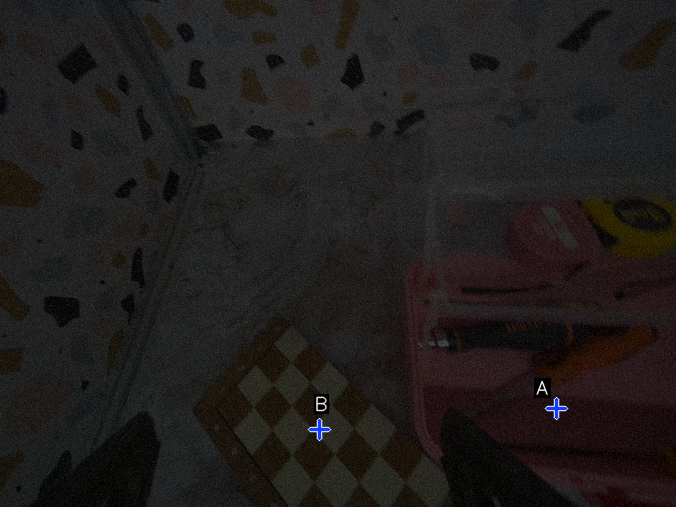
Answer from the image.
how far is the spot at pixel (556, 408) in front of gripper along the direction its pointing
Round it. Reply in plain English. Only counting the approach direction, the spot at pixel (556, 408) is forward of the fingertip plane by 11 cm.
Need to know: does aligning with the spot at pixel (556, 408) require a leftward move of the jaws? No
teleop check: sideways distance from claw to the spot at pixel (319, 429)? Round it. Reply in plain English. The left/right displacement of the spot at pixel (319, 429) relative to the tool tip is 2 cm right.
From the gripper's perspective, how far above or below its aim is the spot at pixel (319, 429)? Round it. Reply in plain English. To line the gripper up with the spot at pixel (319, 429) in its own frame, it must move 15 cm down.
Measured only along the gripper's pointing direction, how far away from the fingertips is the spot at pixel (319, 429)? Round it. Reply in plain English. Depth-wise, along the approach, the spot at pixel (319, 429) lies in front of the fingers by 10 cm.
